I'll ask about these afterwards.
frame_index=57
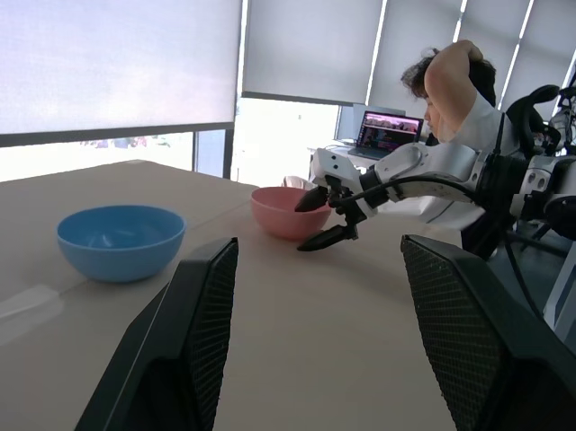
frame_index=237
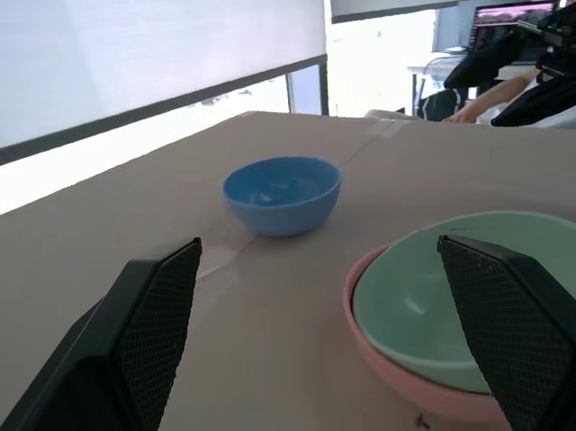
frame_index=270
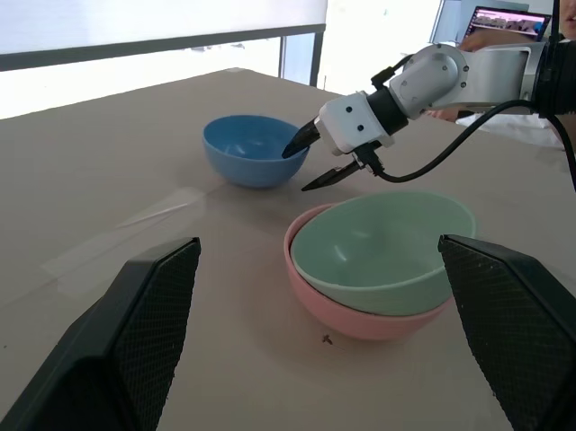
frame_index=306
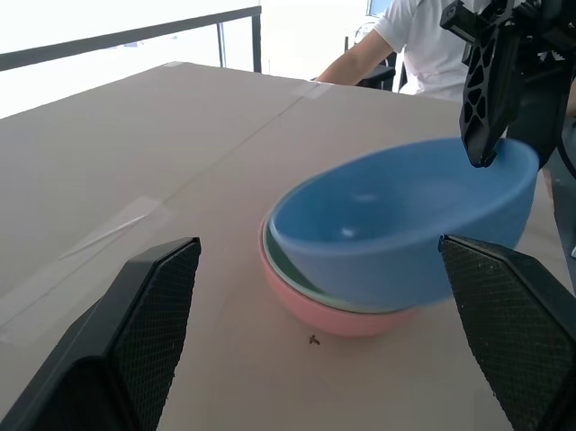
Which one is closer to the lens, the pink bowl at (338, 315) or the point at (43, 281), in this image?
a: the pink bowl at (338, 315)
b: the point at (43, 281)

a

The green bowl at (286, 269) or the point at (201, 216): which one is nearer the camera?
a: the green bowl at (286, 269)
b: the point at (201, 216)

a

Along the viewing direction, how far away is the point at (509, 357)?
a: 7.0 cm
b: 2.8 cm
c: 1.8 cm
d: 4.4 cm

a

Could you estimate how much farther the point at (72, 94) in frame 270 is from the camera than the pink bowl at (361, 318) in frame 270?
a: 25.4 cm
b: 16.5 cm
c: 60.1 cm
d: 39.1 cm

c

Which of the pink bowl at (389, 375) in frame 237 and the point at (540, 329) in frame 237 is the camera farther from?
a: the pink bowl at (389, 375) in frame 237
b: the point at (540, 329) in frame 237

a

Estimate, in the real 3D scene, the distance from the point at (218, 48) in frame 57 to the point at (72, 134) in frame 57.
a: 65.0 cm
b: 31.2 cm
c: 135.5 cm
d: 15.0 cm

a

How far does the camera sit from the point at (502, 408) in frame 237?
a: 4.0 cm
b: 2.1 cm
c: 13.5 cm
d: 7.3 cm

d

